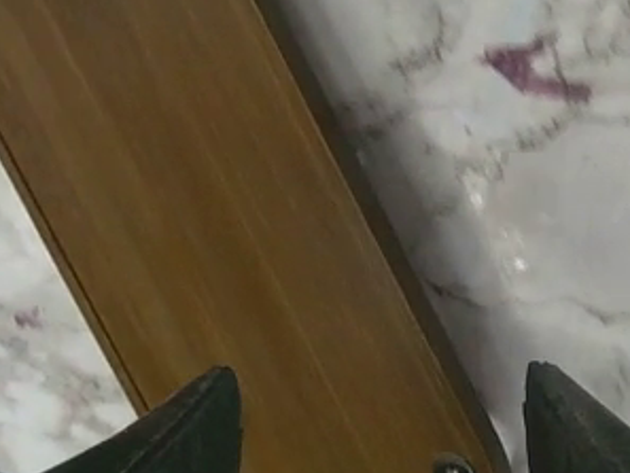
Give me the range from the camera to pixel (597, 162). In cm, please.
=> 18.9 centimeters
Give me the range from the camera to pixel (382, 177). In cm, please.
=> 21.9 centimeters
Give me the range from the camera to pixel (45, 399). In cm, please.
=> 31.5 centimeters
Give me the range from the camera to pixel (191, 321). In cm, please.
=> 23.1 centimeters
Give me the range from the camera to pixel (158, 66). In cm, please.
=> 21.5 centimeters
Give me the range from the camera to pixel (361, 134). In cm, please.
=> 21.9 centimeters
